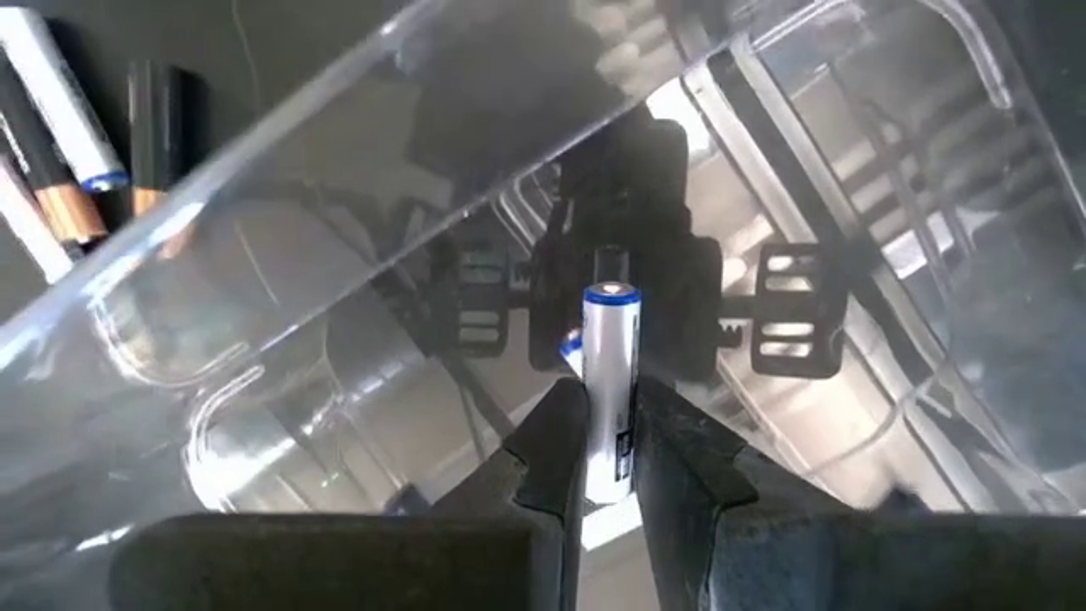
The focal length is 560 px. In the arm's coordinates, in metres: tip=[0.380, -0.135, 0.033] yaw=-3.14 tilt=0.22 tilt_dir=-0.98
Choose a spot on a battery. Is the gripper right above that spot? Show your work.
Battery: pixel (613, 297)
Going straight down, the gripper lands at: (603, 403)
Offset right in the picture ≈ 0.002 m
Offset up in the picture ≈ 0.022 m
Picture right, in the arm's axes = (cos(yaw), sin(yaw)) = (cos(-3.14), sin(-3.14)) = (-1.000, -0.002)
Picture up, in the arm's axes = (-sin(yaw), cos(yaw)) = (0.002, -1.000)
Move = offset right × picture right + offset up × picture up = 0.002 × (-1.000, -0.002) + 0.022 × (0.002, -1.000) = (-0.002, -0.022) m
Goal = tip + move = (0.380, -0.135) + (-0.002, -0.022) = (0.378, -0.157) m
Length of the move = √((-0.002)² + (-0.022)²) = 0.022 m
Lined up (within 0.02 m)? 0.022 ≥ 0.02, so no
